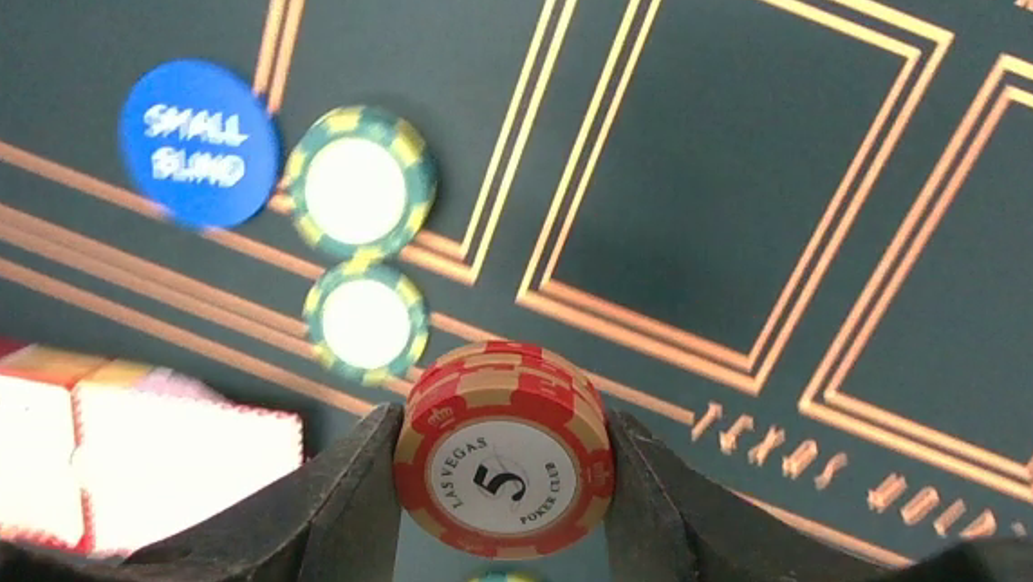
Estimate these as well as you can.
**If the image centre were the origin and the x-axis pointed left, would the blue button disc's x value be negative or positive?**
Positive

**If the robot turns its camera a little to the right, does the blue button disc move toward the middle of the view?**
No

